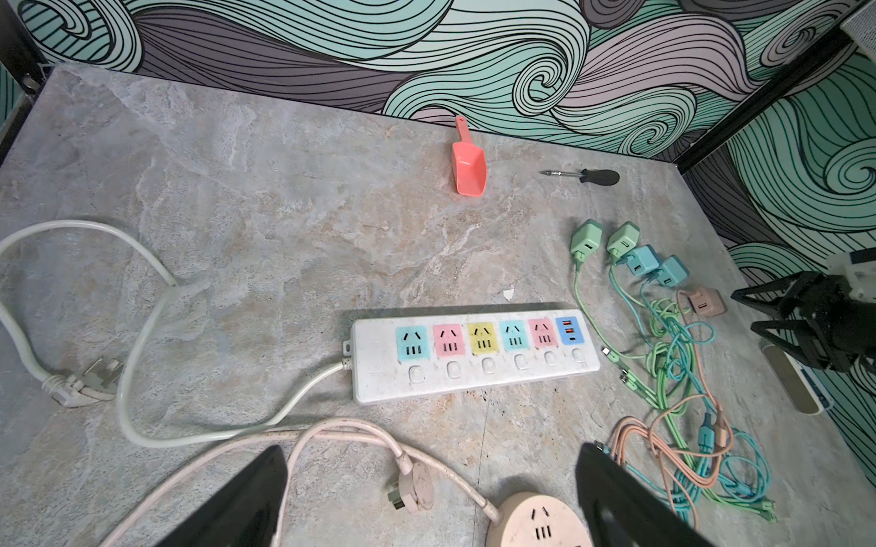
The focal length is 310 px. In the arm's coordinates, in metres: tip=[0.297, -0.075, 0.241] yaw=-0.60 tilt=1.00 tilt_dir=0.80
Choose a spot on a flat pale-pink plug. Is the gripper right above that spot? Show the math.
Flat pale-pink plug: pixel (417, 487)
Where the gripper would land: (362, 464)
Gap right in the picture: about 0.046 m
Gap up in the picture: about -0.018 m
Picture right, in the arm's axes = (cos(yaw), sin(yaw)) = (cos(-0.60), sin(-0.60)) = (0.825, -0.565)
Picture up, in the arm's axes = (-sin(yaw), cos(yaw)) = (0.565, 0.825)
Move = gap right * picture right + gap up * picture up = 0.046 * (0.825, -0.565) + (-0.018) * (0.565, 0.825) = (0.028, -0.041) m
Goal = tip + move = (0.297, -0.075) + (0.028, -0.041) = (0.325, -0.116) m
Distance to move = sqrt(0.028^2 + (-0.041)^2) = 0.050 m
Lined up (within 0.02 m)? 0.050 >= 0.02, so no
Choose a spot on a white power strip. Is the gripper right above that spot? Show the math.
White power strip: pixel (474, 352)
Where the gripper would land: (362, 464)
Gap right in the picture: about 0.109 m
Gap up in the picture: about 0.100 m
Picture right, in the arm's axes = (cos(yaw), sin(yaw)) = (cos(-0.60), sin(-0.60)) = (0.825, -0.565)
Picture up, in the arm's axes = (-sin(yaw), cos(yaw)) = (0.565, 0.825)
Move = gap right * picture right + gap up * picture up = 0.109 * (0.825, -0.565) + 0.100 * (0.565, 0.825) = (0.146, 0.021) m
Goal = tip + move = (0.297, -0.075) + (0.146, 0.021) = (0.443, -0.054) m
Distance to move = sqrt(0.146^2 + 0.021^2) = 0.148 m
Lined up (within 0.02 m)? 0.148 >= 0.02, so no
